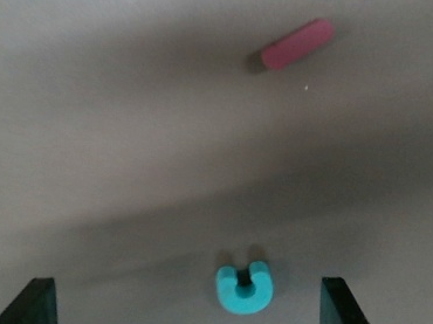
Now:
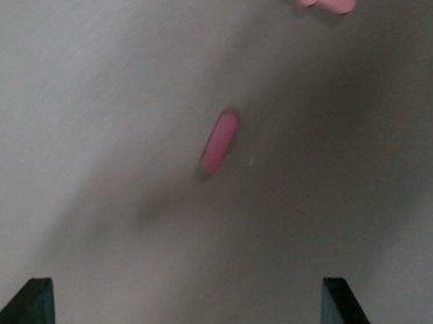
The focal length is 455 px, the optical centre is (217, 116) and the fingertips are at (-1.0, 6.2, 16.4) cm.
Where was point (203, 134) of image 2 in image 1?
[286, 26]
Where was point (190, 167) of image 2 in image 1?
[248, 50]
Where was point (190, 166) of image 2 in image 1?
[249, 49]
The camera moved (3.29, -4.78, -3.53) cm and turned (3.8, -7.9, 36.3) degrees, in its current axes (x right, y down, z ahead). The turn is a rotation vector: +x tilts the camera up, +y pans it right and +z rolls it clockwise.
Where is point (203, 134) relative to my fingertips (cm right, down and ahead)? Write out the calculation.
Same point in image 1: (286, 26)
Lens distortion: small
Corrected for the turn = (286, 26) rotated by (-3.8, 7.9, -36.3) degrees = (287, 11)
Shift in y = 11 - 134 = -123 px
Pixels from centre = 11 - 116 = -105 px
Depth = (focal length × move down - pixels from centre × move ahead) / shift = (455 × (-4.78) - (-105) × (-3.53)) / (-123) = (-2174.9 - 370.65) / (-123) = -2545.55 / (-123) = 20.7 cm
Right of the camera = (x - centre x) × depth / focal length = (203 - 217) × 20.7 / 455 = -0.6 cm
Down from the camera = (y - centre y) × depth / focal length = (134 - 116) × 20.7 / 455 = 0.8 cm
From the fingertips = (right, down, depth) - fingertips = (-0.6, 0.8, 20.7) - (-1.0, 6.2, 16.4) = (0.4, -5.4, 4.3) cm
Would the fingertips close on that exact spot? no
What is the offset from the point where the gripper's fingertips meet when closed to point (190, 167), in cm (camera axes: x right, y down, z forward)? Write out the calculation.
Same point in image 1: (248, 50)
Lens distortion: small
Corrected for the turn = (248, 50) rotated by (-3.8, 7.9, -36.3) degrees = (271, 53)
Shift in y = 53 - 167 = -114 px
Pixels from centre = 53 - 116 = -63 px
Depth = (focal length × move down - pixels from centre × move ahead) / shift = (455 × (-4.78) - (-63) × (-3.53)) / (-114) = (-2174.9 - 222.39) / (-114) = -2397.29 / (-114) = 21.0 cm
Right of the camera = (x - centre x) × depth / focal length = (190 - 217) × 21.0 / 455 = -1.2 cm
Down from the camera = (y - centre y) × depth / focal length = (167 - 116) × 21.0 / 455 = 2.4 cm
From the fingertips = (right, down, depth) - fingertips = (-1.2, 2.4, 21.0) - (-1.0, 6.2, 16.4) = (-0.2, -3.8, 4.6) cm
Would the fingertips close on that exact spot? no
